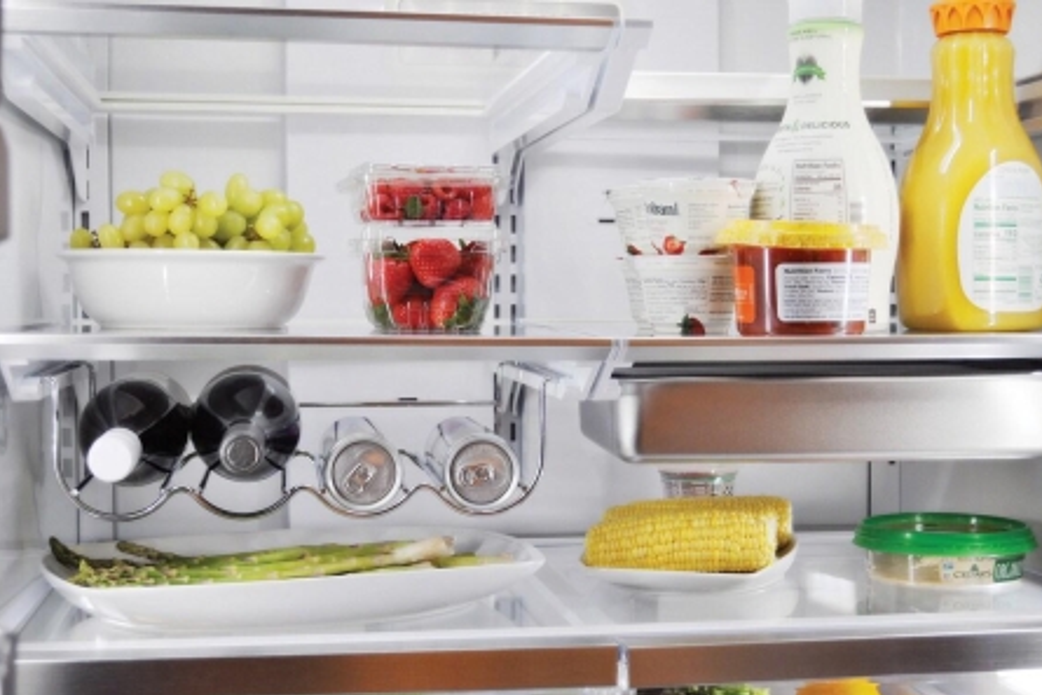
depth from camera for the corn on the cob at pixel (689, 534)
Use cm. ~161 centimeters
Depth comparison between the bottle holder at pixel (509, 429) and the white plate at pixel (300, 593): which is farther? the bottle holder
How far away does the bunch of grapes at pixel (202, 218) sit from the point where this was shot (cm)? ~159 centimeters
What's the range from the camera to the point at (144, 24) (cm)? ~146 centimeters
